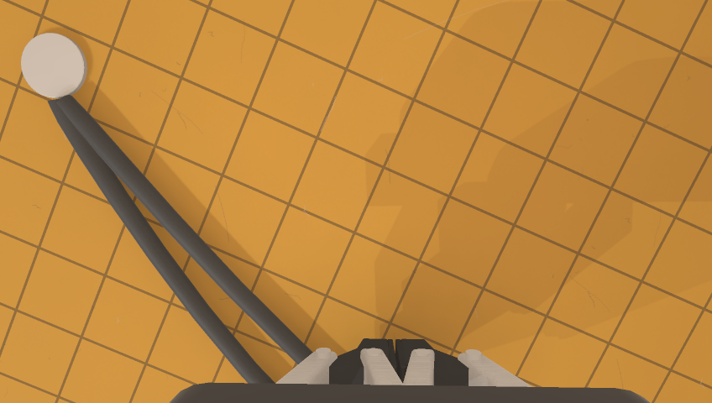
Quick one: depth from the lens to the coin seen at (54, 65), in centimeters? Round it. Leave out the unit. 14
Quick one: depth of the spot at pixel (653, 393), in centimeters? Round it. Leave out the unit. 16
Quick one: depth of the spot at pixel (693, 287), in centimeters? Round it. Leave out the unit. 15
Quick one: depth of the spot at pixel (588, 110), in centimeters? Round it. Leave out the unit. 15
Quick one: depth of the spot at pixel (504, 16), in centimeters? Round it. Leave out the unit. 14
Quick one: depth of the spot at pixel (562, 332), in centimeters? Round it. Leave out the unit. 16
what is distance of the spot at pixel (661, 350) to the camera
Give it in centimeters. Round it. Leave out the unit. 16
